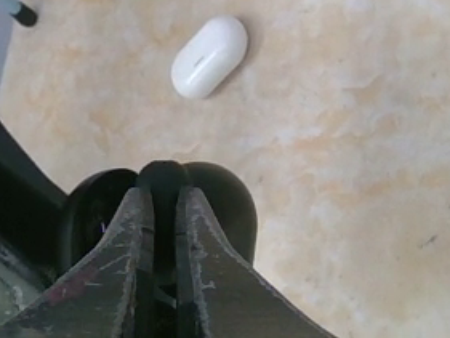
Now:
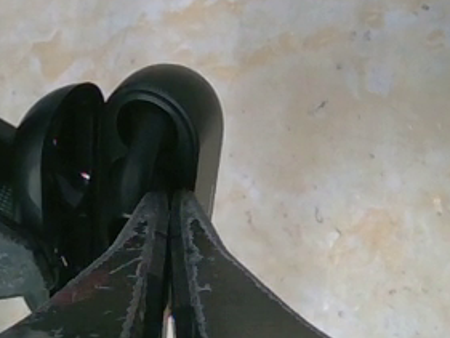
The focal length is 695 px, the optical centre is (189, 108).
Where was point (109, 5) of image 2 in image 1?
[246, 127]
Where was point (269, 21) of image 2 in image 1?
[390, 157]
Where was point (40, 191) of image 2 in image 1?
moved
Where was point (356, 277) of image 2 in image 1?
out of view
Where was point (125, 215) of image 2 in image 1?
moved
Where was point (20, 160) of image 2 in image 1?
moved
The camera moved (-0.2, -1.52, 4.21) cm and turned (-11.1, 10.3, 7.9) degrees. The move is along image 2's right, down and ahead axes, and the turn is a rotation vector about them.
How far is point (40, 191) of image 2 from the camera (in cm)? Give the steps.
Match in image 1: it moved, so can't triangulate
Estimated depth ~ 14.0 cm
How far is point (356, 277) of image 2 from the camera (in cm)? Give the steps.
Match in image 1: out of view, so can't triangulate
Estimated depth ~ 31.9 cm
